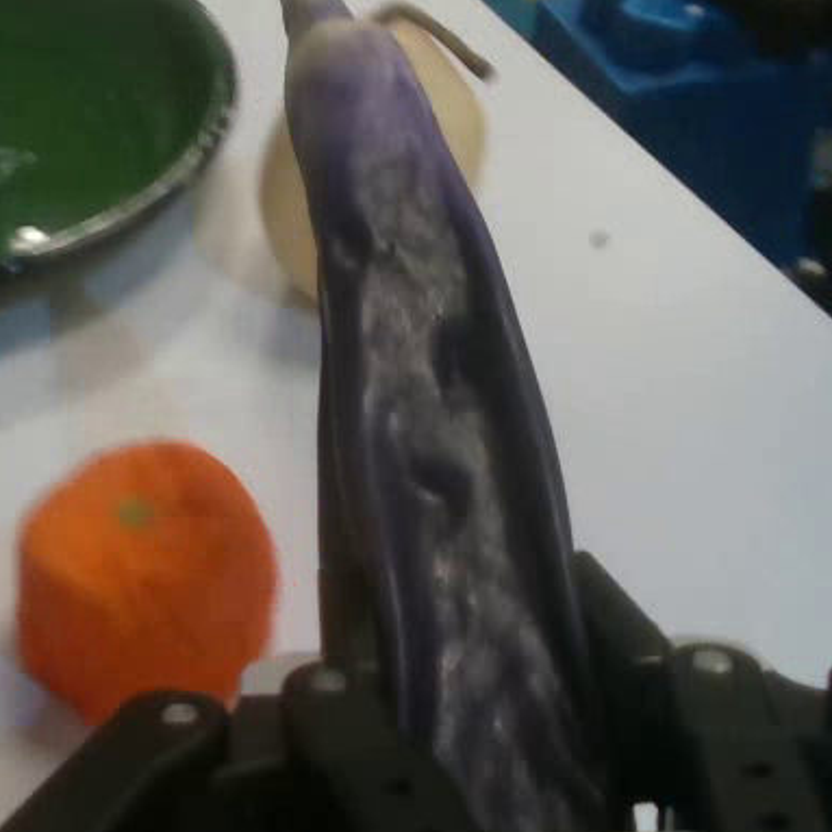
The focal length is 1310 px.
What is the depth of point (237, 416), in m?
0.391
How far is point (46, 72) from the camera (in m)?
0.513
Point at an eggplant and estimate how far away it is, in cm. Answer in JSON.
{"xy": [448, 587], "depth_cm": 16.4}
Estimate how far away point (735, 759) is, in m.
0.113
